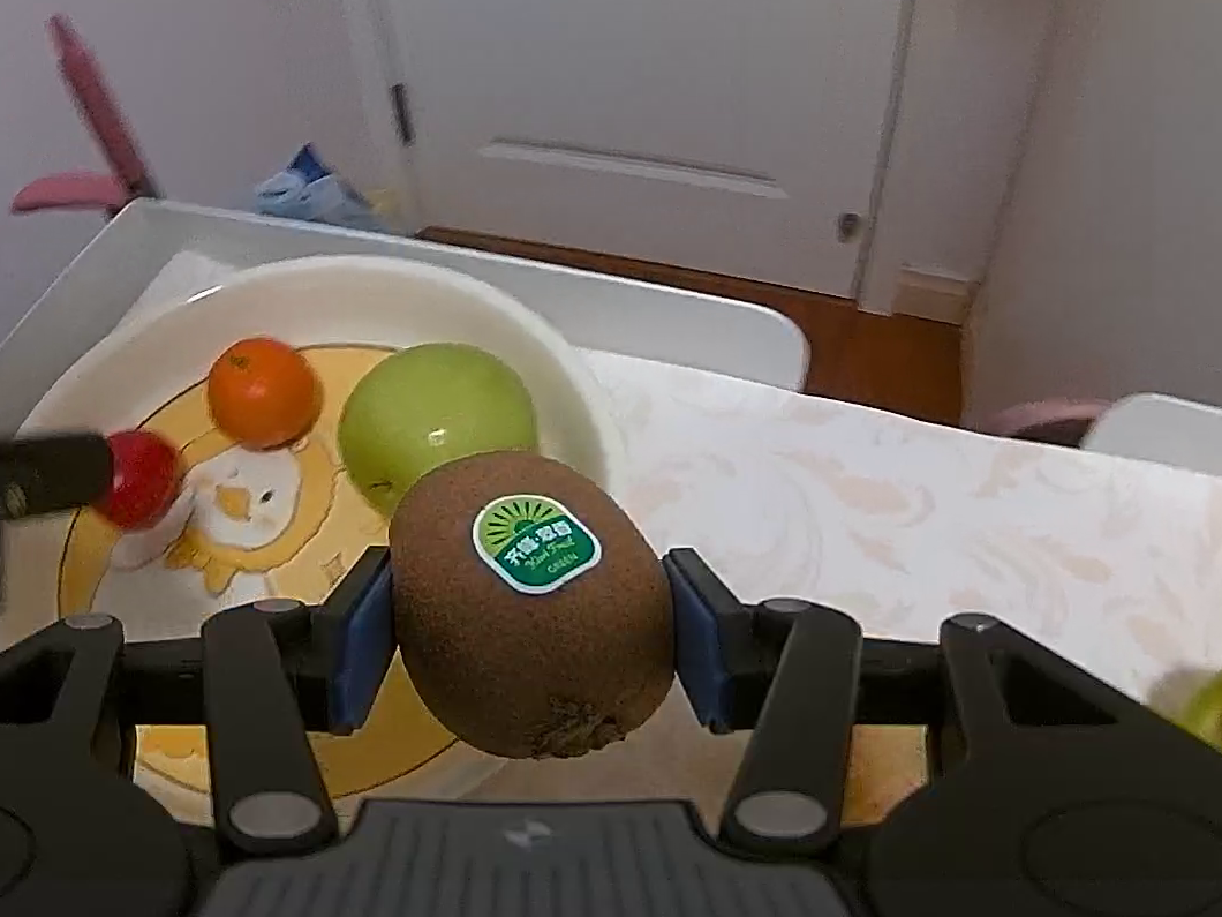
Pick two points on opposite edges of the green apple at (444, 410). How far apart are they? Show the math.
Physical span: about 5.4 cm
Edges: (340, 458), (520, 377)
Span in the image = sqrt((520 - 340)^2 + (458 - 377)^2) = 197 px
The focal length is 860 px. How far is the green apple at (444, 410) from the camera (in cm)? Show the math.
Distance = focal length * physical span / span in the image = 860 * 5.4 / 197 = 23.6 cm
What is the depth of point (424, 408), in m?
0.22
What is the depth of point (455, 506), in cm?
12.9
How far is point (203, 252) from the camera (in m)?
0.33
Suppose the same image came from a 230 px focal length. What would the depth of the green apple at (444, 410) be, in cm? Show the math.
Distance = focal length * physical span / span in the image = 230 * 5.4 / 197 = 6.3 cm
